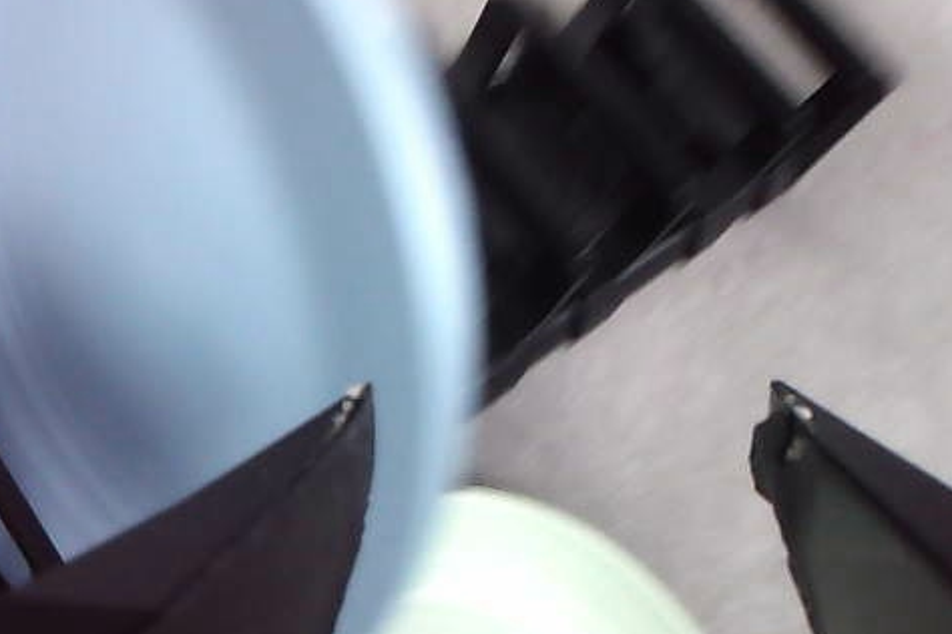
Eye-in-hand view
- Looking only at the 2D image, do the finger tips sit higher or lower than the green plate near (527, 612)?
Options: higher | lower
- higher
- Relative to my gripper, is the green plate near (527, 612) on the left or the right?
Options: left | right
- left
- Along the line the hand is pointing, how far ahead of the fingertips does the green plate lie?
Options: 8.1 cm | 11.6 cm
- 11.6 cm
